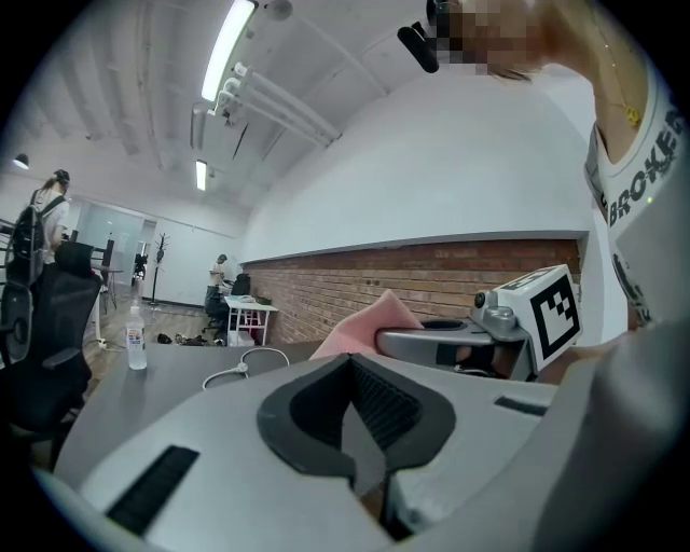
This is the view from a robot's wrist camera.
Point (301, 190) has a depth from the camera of 1.978 m.
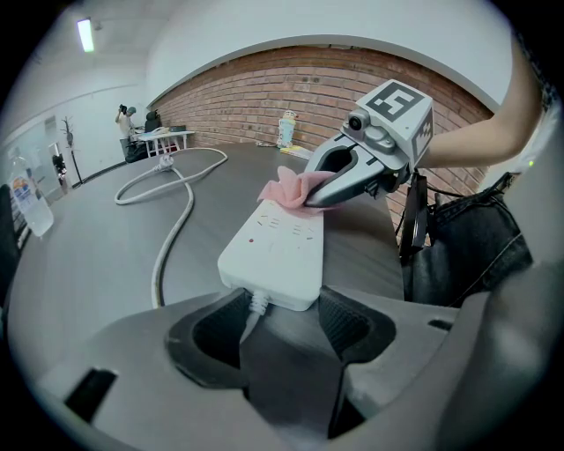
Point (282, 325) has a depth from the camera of 0.092 m.
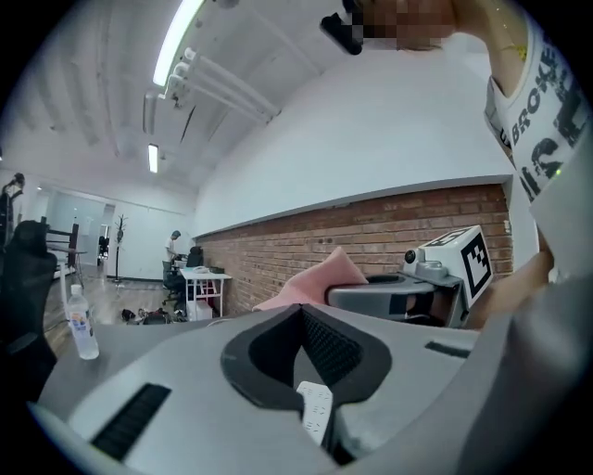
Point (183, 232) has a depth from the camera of 3.867 m.
